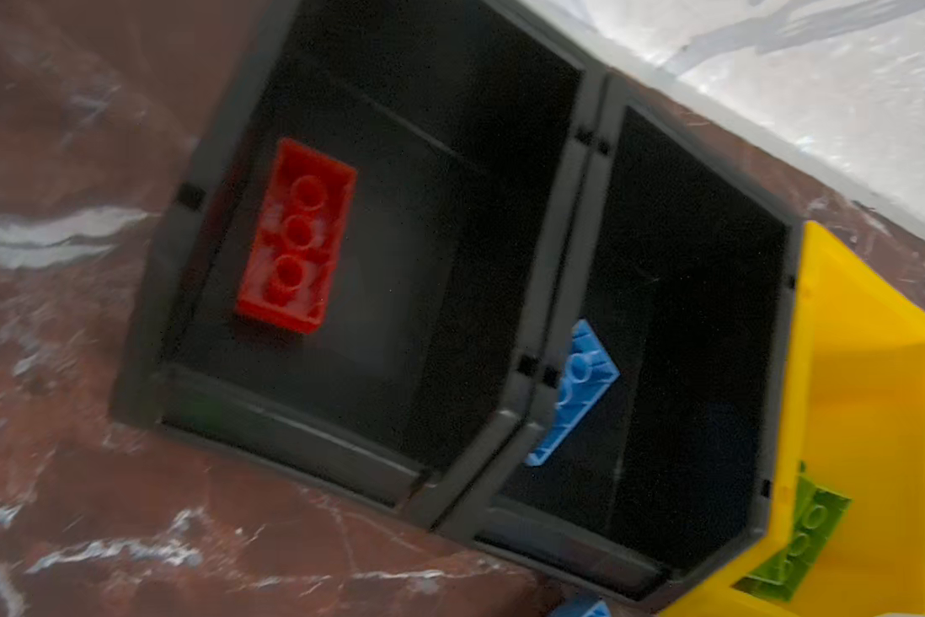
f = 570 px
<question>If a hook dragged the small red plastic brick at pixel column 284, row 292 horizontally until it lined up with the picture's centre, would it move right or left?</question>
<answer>right</answer>
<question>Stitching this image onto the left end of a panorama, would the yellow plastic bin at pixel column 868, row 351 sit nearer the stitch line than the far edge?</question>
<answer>yes</answer>
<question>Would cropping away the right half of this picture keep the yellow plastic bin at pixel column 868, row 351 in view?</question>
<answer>no</answer>
